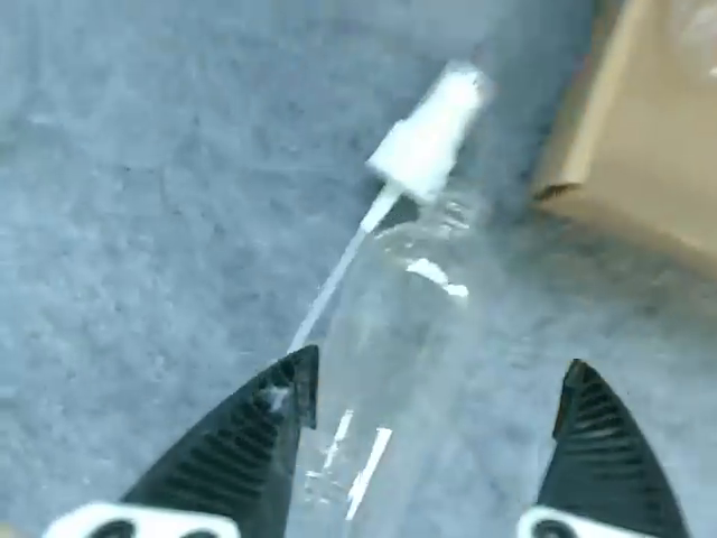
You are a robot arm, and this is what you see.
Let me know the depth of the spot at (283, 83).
~172 millimetres.

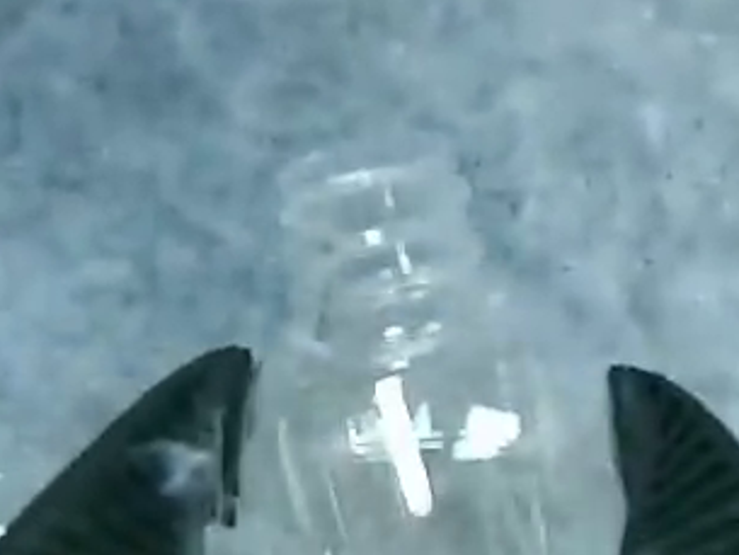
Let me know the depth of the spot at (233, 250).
~143 millimetres.

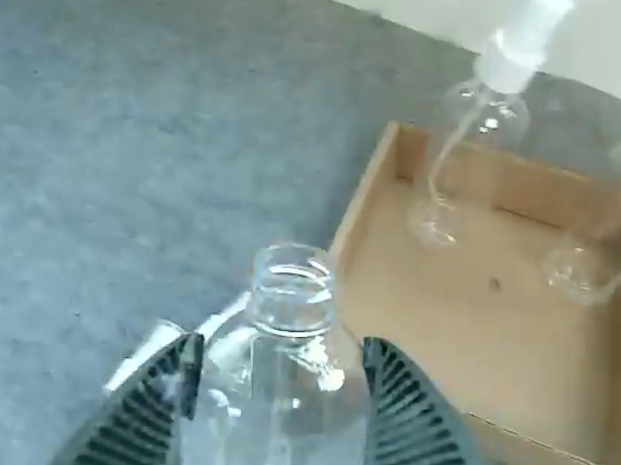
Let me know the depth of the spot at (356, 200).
~272 millimetres.

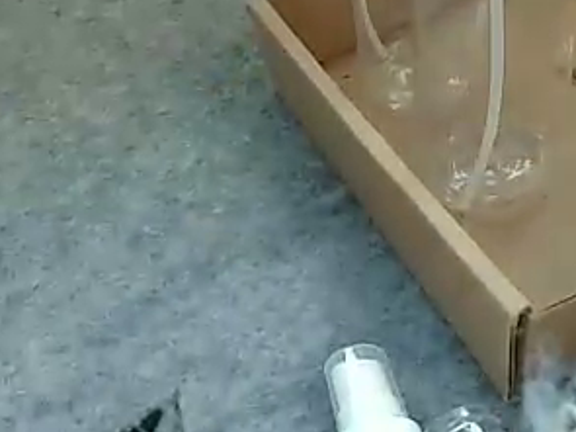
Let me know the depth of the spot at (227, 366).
~255 millimetres.

